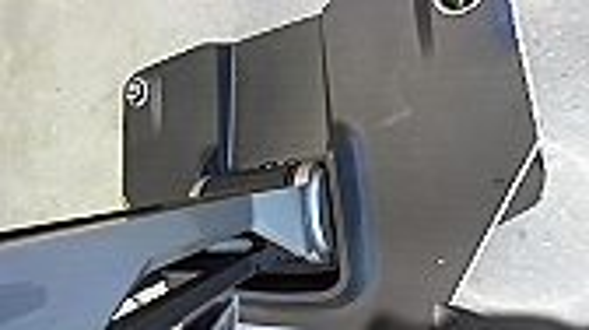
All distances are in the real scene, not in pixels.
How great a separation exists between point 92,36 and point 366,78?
39.43 inches

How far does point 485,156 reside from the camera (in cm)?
35.4

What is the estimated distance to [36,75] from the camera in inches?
44.76

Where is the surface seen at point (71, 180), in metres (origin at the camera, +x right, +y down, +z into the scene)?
(-0.756, 0.054, 1.078)

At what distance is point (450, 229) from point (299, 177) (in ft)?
0.591

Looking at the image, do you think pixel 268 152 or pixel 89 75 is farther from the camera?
pixel 89 75

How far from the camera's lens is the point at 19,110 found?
1182 millimetres

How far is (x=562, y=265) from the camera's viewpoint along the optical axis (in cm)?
56.5

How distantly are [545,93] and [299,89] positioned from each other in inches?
17.66

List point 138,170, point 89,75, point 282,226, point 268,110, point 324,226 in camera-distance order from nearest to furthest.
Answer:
point 282,226 → point 324,226 → point 268,110 → point 138,170 → point 89,75

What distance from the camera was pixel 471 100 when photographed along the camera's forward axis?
0.366m

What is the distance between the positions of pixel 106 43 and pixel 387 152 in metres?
0.996

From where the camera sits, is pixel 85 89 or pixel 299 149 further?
pixel 85 89

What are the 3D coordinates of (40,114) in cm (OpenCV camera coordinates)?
(-90.9, -18.3, 113.4)

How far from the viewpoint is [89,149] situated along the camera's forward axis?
1.039 metres

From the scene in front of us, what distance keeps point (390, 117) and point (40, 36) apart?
1.313 metres

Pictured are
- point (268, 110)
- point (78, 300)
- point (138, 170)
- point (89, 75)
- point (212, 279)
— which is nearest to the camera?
point (78, 300)

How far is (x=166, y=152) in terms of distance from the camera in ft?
1.832

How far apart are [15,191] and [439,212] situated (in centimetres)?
149.3

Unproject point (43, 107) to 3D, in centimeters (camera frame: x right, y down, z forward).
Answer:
(-89.0, -20.6, 112.6)

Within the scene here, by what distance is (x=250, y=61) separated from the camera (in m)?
0.558

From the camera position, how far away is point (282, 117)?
0.503 meters

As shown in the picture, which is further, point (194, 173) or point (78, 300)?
point (194, 173)
